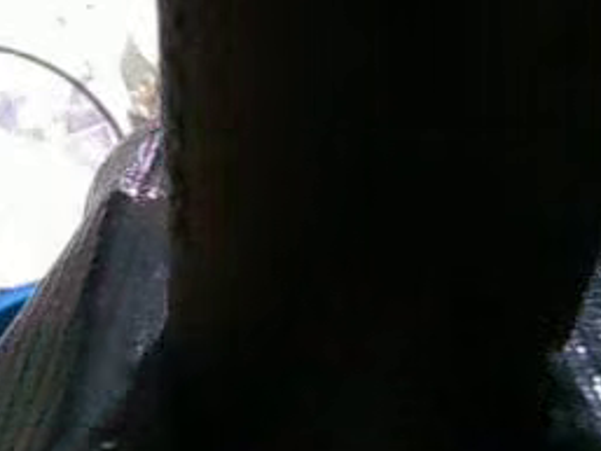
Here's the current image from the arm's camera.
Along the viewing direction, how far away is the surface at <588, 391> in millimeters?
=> 61 mm
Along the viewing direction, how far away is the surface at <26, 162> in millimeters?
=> 1070 mm
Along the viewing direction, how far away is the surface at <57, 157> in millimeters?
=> 1090 mm
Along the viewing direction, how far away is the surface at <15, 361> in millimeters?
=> 62 mm
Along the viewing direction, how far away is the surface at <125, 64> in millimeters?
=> 1214 mm
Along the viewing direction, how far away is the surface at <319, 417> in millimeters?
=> 62 mm
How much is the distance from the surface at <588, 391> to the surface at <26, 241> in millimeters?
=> 997 mm
